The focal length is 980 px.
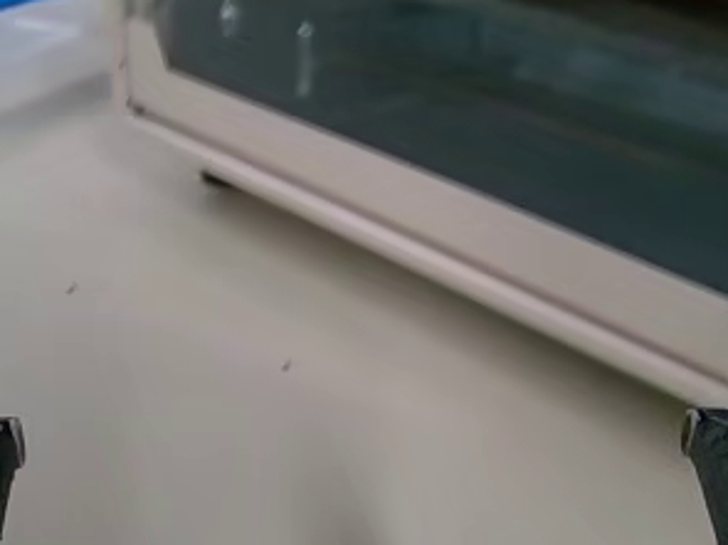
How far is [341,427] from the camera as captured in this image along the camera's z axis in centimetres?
24.1

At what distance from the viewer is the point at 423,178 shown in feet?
0.92

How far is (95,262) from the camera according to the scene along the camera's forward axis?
0.33 meters

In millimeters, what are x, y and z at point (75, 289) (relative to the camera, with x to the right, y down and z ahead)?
(-93, 6, 311)

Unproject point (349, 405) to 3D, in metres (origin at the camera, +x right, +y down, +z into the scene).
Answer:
(-0.004, 0.034, 0.249)

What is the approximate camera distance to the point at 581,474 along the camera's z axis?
22.2 centimetres

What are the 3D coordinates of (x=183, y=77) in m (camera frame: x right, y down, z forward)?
(-0.060, -0.064, 0.332)

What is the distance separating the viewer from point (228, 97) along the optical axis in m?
0.33

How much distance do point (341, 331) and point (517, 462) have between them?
2.94 inches

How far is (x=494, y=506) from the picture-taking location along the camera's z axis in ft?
0.70

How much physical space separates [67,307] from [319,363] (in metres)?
0.09

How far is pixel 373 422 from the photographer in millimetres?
242

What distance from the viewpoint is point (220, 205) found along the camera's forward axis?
1.211 feet

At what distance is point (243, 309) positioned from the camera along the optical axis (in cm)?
29.6
